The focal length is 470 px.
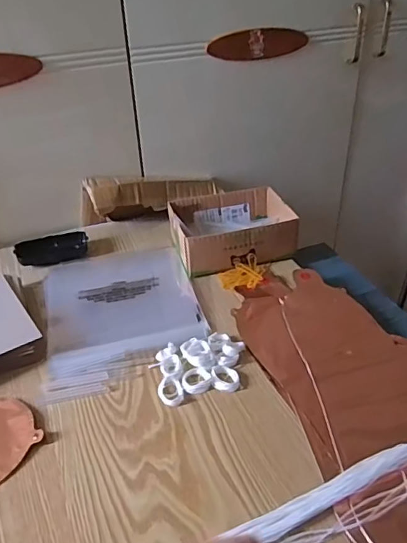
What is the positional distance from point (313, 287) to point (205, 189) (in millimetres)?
315

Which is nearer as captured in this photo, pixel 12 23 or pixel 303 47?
pixel 12 23

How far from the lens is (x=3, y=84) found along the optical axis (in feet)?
2.35

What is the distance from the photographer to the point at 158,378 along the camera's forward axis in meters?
0.57

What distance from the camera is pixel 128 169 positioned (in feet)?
2.84

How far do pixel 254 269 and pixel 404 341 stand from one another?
23.9cm

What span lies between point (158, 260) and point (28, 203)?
252 mm

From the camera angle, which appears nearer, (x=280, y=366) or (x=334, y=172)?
(x=280, y=366)

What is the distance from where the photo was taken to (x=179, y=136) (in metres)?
0.87

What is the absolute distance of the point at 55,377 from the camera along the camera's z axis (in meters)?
0.58

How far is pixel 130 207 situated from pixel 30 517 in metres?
0.52

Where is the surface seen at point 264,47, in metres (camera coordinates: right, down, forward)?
(0.109, -0.397, 0.821)

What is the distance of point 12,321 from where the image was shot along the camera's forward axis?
0.63 m

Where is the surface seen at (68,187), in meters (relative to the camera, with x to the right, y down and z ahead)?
(-0.235, -0.148, 0.836)

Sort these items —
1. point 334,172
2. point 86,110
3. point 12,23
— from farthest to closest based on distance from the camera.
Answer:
point 334,172 → point 86,110 → point 12,23

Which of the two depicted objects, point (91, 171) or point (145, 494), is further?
point (91, 171)

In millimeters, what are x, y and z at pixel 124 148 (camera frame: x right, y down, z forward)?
(-139, -220, 842)

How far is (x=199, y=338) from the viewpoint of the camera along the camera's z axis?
0.61 m

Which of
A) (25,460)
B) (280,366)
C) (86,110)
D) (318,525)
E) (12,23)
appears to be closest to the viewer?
(318,525)

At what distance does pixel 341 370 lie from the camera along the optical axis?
22.39 inches

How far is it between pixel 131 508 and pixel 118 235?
48.3 cm

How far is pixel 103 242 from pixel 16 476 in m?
0.42

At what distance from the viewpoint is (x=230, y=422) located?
0.53m
